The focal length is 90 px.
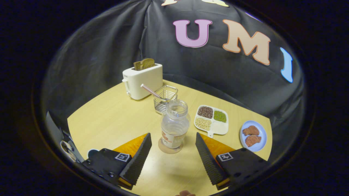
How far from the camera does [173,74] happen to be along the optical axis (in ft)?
2.615

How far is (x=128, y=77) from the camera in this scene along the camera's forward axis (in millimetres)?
354

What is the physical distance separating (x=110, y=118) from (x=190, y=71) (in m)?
0.674

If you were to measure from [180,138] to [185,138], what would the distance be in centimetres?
12.2

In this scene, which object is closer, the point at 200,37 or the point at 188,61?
the point at 200,37

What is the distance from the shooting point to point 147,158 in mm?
221

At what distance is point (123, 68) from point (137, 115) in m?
0.727

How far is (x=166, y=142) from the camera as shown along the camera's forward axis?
0.709 feet

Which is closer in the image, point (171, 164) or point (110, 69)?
point (171, 164)

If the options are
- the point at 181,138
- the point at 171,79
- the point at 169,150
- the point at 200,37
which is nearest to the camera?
the point at 181,138

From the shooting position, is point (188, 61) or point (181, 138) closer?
point (181, 138)

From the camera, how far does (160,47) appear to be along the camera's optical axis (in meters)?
0.689

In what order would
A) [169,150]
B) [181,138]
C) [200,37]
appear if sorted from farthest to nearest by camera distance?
[200,37] → [169,150] → [181,138]

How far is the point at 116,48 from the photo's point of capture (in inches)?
22.24

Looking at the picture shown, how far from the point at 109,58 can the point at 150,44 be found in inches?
17.76

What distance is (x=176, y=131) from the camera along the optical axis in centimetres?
16.2

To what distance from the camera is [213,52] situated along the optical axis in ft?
1.616

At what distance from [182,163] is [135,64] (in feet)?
1.765

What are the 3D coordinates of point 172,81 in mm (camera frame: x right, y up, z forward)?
(-37, 229, 845)

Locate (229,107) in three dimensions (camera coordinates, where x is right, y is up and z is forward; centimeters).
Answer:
(29.4, -3.9, 43.2)

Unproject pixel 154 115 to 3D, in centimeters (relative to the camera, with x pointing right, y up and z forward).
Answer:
(-9.6, -6.8, 37.4)

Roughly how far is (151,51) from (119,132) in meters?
0.870

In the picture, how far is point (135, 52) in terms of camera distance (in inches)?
29.80
